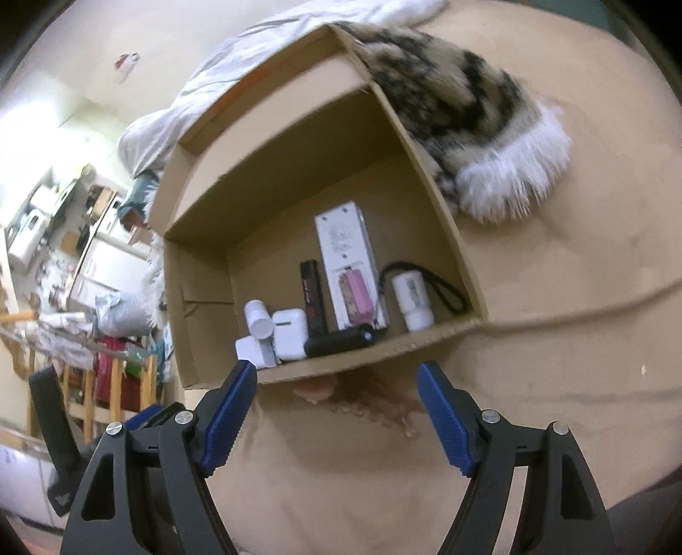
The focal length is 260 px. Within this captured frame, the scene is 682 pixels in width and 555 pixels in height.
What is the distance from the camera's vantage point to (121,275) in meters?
1.935

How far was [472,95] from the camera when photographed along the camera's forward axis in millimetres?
174

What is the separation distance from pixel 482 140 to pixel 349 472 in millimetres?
342

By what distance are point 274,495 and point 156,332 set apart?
1.934 m

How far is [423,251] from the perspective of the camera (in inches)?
8.73

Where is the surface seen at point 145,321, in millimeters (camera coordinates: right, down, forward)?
(-1470, 192, 1595)

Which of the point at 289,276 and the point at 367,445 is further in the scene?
the point at 289,276

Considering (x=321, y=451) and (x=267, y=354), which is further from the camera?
(x=267, y=354)

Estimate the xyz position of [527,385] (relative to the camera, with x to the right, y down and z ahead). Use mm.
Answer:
(139, 66, 150)

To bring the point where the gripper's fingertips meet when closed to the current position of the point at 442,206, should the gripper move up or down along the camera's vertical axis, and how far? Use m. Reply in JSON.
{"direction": "up", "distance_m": 0.083}

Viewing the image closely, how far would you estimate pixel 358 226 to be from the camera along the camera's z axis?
230 millimetres

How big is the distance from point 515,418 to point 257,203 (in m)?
0.312

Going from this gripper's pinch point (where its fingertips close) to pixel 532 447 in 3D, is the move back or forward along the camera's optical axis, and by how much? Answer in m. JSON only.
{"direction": "back", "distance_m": 0.075}

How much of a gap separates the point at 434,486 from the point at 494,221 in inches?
8.92

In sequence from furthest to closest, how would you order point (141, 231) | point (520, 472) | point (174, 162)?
point (141, 231)
point (174, 162)
point (520, 472)

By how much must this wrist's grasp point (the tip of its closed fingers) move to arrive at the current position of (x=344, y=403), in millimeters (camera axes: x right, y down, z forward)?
(3, 61, 96)

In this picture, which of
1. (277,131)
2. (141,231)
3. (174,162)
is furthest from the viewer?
(141,231)

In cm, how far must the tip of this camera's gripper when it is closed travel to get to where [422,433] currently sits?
11.0

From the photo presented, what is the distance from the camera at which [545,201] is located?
0.176 meters

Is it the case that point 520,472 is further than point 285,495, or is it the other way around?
point 285,495

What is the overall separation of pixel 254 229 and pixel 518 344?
0.312m

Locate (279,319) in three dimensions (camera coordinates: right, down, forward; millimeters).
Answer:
(-62, 25, 270)

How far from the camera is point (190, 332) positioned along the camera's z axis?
0.258 meters

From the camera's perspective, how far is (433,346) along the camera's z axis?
0.663 ft

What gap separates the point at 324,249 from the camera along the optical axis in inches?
9.63

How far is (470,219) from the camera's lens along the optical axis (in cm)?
21.7

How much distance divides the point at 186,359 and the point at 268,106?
292 mm
